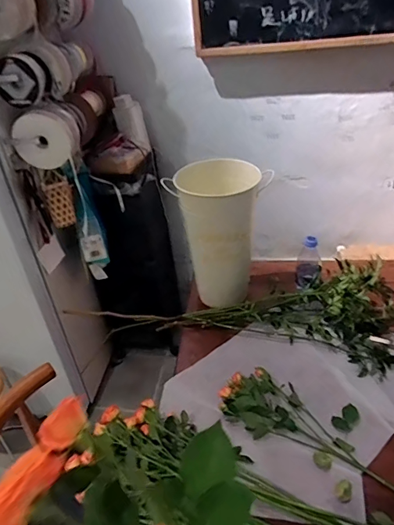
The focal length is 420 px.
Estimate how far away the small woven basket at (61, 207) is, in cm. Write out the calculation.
Opposite edges: (55, 181), (65, 227)
True size ≈ 15.4 cm
Apparent size = sqrt((65 - 55)^2 + (227 - 181)^2) = 47 px
Distance = focal length * true size / apparent size = 420 * 15.4 / 47 = 137.6 cm
